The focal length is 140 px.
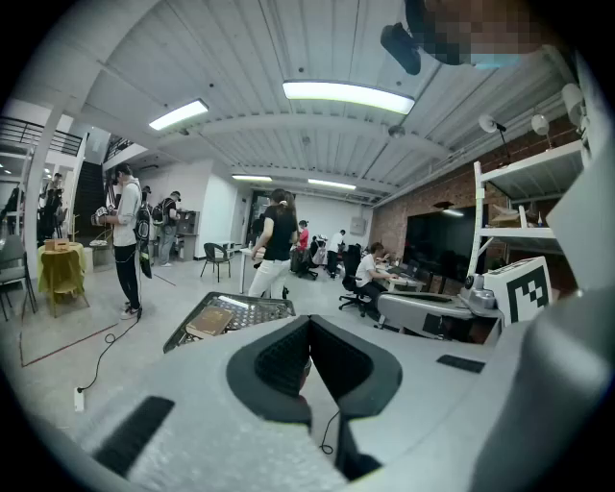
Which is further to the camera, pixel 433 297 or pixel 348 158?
pixel 348 158

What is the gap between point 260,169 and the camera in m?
3.780

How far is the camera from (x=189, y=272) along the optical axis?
2497 mm

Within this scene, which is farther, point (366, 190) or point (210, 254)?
point (366, 190)

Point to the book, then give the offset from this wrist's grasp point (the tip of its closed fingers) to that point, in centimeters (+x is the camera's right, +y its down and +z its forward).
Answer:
[211,320], offset (-46.4, 31.2, 46.7)

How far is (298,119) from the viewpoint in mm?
1657

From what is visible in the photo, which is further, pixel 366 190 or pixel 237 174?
pixel 366 190

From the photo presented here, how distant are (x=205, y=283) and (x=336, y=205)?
4.595 metres

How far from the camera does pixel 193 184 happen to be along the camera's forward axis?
3.141 meters

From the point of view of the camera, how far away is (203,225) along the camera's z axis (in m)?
3.324

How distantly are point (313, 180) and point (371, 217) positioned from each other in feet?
9.128

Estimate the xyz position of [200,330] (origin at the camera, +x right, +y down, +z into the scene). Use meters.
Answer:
(-0.462, 0.372, 0.491)

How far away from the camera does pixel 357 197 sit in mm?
4824

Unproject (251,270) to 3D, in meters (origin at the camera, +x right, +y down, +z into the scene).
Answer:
(-1.370, 0.639, 3.421)

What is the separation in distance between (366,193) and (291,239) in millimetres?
3826

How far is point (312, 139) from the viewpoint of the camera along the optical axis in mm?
2297

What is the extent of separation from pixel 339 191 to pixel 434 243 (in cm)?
359.0

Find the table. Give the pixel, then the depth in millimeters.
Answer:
(183, 331), 490 millimeters

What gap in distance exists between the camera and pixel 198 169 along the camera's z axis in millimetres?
3113
